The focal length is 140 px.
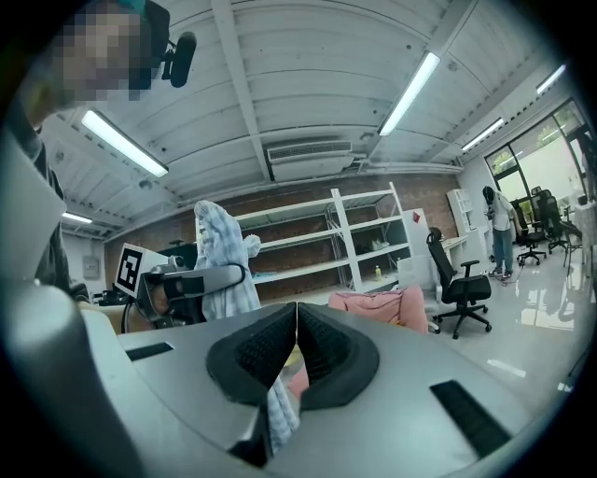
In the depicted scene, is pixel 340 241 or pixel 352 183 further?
pixel 352 183

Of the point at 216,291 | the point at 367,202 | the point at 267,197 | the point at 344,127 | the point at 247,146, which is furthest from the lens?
the point at 267,197

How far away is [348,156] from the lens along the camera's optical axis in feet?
6.71

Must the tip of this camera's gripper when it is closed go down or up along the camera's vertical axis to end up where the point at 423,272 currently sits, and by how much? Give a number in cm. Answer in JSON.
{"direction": "down", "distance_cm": 39.2}

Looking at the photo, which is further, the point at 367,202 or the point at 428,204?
the point at 428,204

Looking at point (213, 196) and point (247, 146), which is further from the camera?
point (213, 196)

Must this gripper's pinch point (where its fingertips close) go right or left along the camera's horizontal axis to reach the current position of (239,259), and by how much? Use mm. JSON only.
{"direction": "left", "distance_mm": 72}

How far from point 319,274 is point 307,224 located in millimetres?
875

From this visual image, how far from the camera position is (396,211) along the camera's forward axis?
194.4 centimetres

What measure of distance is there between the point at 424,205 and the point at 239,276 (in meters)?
3.97

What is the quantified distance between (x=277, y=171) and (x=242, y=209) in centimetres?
94.8

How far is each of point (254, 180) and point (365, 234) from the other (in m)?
2.35

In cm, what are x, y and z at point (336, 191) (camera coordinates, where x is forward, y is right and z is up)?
(184.9, 51.8, 61.8)

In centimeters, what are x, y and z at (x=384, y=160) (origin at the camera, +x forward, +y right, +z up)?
(266.7, 195.1, 173.7)

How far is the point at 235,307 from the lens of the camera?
16.5cm

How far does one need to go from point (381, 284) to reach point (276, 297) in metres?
1.63

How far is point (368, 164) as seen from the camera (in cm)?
225.5

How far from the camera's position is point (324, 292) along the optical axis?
1979 mm

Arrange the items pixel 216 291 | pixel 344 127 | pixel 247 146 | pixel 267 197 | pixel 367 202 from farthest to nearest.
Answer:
pixel 267 197 → pixel 367 202 → pixel 247 146 → pixel 344 127 → pixel 216 291

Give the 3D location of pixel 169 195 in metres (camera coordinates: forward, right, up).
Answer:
(2.140, -2.546, 0.814)

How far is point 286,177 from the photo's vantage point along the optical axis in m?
2.33

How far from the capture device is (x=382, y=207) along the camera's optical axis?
2552 mm

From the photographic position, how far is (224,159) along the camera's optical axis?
192.3 cm

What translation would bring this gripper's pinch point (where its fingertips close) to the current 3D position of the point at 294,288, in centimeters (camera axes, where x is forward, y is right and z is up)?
(217.3, -6.4, -82.2)

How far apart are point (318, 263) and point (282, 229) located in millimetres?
845

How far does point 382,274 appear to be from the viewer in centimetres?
204.8

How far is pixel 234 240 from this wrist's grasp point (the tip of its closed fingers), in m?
0.11
